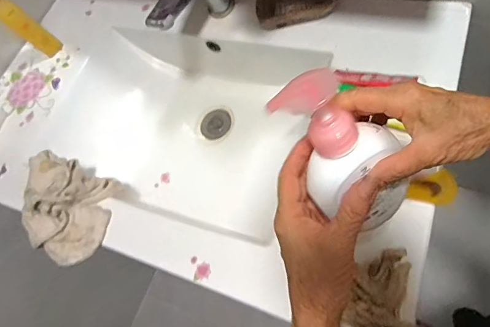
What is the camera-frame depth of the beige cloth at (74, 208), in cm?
56.9
